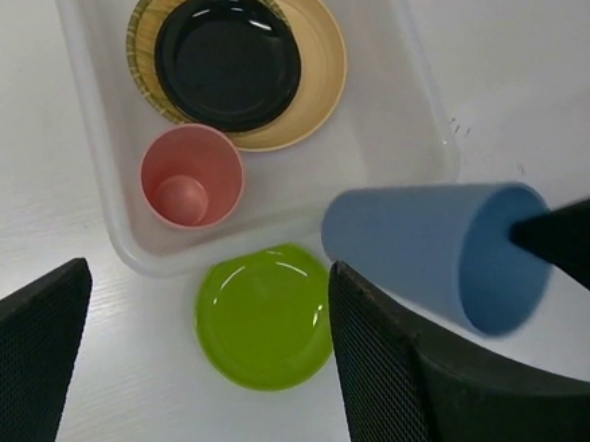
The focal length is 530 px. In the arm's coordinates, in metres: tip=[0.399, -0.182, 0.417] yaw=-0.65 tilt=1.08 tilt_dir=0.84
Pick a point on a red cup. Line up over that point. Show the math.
Red cup: at (191, 176)
Going straight down, the gripper lands at: (163, 298)
Offset right in the picture ≈ 0.023 m
Offset up in the picture ≈ 0.120 m
Picture right, in the arm's axes = (cos(yaw), sin(yaw)) = (cos(-0.65), sin(-0.65)) = (0.796, -0.605)
Picture up, in the arm's axes = (-sin(yaw), cos(yaw)) = (0.605, 0.796)
Move = offset right × picture right + offset up × picture up = 0.023 × (0.796, -0.605) + 0.120 × (0.605, 0.796) = (0.091, 0.082) m
Goal = tip + move = (0.399, -0.182) + (0.091, 0.082) = (0.490, -0.100) m
Distance to move = √(0.091² + 0.082²) = 0.122 m
Lined up already (within 0.02 m)? 0.122 ≥ 0.02, so no
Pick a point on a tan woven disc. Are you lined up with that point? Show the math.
Tan woven disc: at (144, 28)
Going straight down, the gripper lands at: (163, 298)
Offset right in the picture ≈ -0.030 m
Offset up in the picture ≈ 0.262 m
Picture right, in the arm's axes = (cos(yaw), sin(yaw)) = (cos(-0.65), sin(-0.65)) = (0.796, -0.605)
Picture up, in the arm's axes = (-sin(yaw), cos(yaw)) = (0.605, 0.796)
Move = offset right × picture right + offset up × picture up = -0.030 × (0.796, -0.605) + 0.262 × (0.605, 0.796) = (0.135, 0.227) m
Goal = tip + move = (0.399, -0.182) + (0.135, 0.227) = (0.534, 0.045) m
Distance to move = √(0.135² + 0.227²) = 0.264 m
Lined up (within 0.02 m)? 0.264 ≥ 0.02, so no
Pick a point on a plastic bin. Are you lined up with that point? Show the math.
Plastic bin: at (86, 82)
Going straight down, the gripper lands at: (163, 298)
Offset right in the picture ≈ -0.073 m
Offset up in the picture ≈ 0.170 m
Picture right, in the arm's axes = (cos(yaw), sin(yaw)) = (cos(-0.65), sin(-0.65)) = (0.796, -0.605)
Picture up, in the arm's axes = (-sin(yaw), cos(yaw)) = (0.605, 0.796)
Move = offset right × picture right + offset up × picture up = -0.073 × (0.796, -0.605) + 0.170 × (0.605, 0.796) = (0.045, 0.179) m
Goal = tip + move = (0.399, -0.182) + (0.045, 0.179) = (0.444, -0.003) m
Distance to move = √(0.045² + 0.179²) = 0.185 m
Lined up (within 0.02 m)? 0.185 ≥ 0.02, so no
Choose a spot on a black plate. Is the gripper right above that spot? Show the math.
Black plate: at (227, 59)
Going straight down, the gripper lands at: (163, 298)
Offset right in the picture ≈ 0.055 m
Offset up in the picture ≈ 0.239 m
Picture right, in the arm's axes = (cos(yaw), sin(yaw)) = (cos(-0.65), sin(-0.65)) = (0.796, -0.605)
Picture up, in the arm's axes = (-sin(yaw), cos(yaw)) = (0.605, 0.796)
Move = offset right × picture right + offset up × picture up = 0.055 × (0.796, -0.605) + 0.239 × (0.605, 0.796) = (0.188, 0.157) m
Goal = tip + move = (0.399, -0.182) + (0.188, 0.157) = (0.587, -0.025) m
Distance to move = √(0.188² + 0.157²) = 0.245 m
Lined up (within 0.02 m)? 0.245 ≥ 0.02, so no
